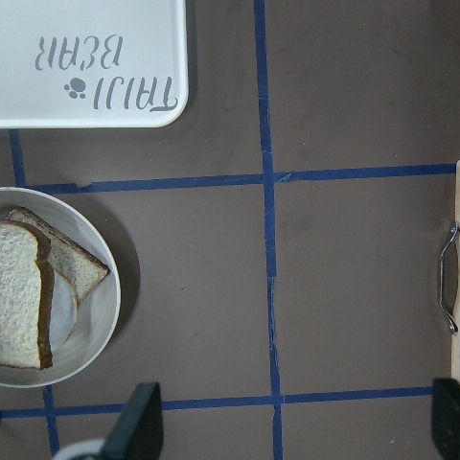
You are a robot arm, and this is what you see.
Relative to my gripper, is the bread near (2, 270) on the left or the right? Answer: Left
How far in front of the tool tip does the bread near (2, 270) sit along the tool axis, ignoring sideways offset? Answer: ~0.260 m
